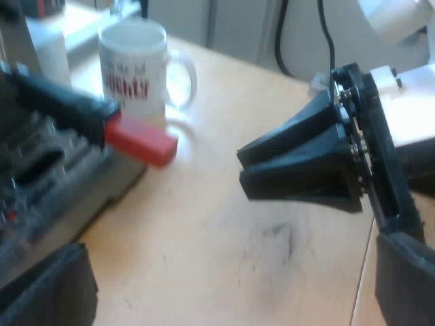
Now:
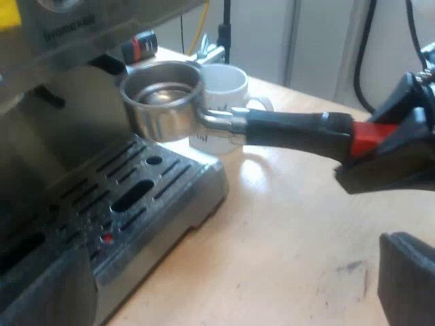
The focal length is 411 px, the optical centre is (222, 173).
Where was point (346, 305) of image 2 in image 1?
[272, 268]
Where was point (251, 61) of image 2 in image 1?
[171, 22]
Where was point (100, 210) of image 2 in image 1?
[3, 185]
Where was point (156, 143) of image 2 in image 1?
hidden
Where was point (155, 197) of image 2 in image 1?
[67, 169]
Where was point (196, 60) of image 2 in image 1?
[109, 16]
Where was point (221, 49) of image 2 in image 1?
[137, 4]
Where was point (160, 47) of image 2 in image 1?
[68, 2]
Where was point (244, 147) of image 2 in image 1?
[166, 112]
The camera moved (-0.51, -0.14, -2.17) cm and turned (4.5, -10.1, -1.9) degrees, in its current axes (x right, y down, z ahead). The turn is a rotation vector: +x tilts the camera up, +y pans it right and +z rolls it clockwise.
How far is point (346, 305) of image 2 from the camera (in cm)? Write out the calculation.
Match in image 1: (272, 268)
Lens distortion: small
Corrected for the turn = (272, 268) rotated by (-4.5, 10.1, 1.9) degrees = (346, 310)
Shift in y = 310 - 305 = 5 px, too small to triangulate
Estimated depth ≈ 39.6 cm
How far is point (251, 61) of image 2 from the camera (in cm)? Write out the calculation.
Match in image 1: (171, 22)
Lens distortion: small
Corrected for the turn = (171, 22) rotated by (-4.5, 10.1, 1.9) degrees = (248, 58)
Shift in x = 248 - 251 = -3 px, too small to triangulate
Estimated depth ≈ 144.8 cm
